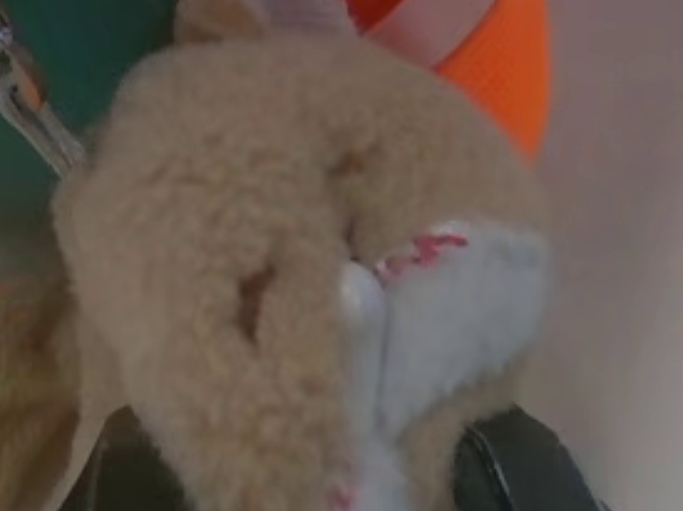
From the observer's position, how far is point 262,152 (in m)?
0.078

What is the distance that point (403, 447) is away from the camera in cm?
7.4

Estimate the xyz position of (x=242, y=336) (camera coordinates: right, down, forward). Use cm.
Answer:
(-0.7, 0.6, 7.2)

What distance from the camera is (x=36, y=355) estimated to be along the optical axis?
129mm

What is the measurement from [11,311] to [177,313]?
65 mm

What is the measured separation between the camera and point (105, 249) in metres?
0.078

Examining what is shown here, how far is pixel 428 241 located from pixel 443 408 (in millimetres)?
13

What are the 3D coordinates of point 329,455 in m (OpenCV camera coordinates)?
(-0.001, 0.014, 0.070)

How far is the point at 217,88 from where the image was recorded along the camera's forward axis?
0.084 metres

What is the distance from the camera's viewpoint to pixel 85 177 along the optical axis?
8.3cm

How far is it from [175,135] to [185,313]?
0.053 feet

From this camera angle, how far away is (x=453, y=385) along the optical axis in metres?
0.077

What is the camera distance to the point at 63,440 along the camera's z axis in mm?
132

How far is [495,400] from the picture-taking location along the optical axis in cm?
8.0

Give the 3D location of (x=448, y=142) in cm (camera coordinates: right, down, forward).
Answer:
(0.9, -0.9, 8.5)

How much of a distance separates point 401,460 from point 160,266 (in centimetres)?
2.3

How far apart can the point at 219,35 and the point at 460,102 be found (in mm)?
23
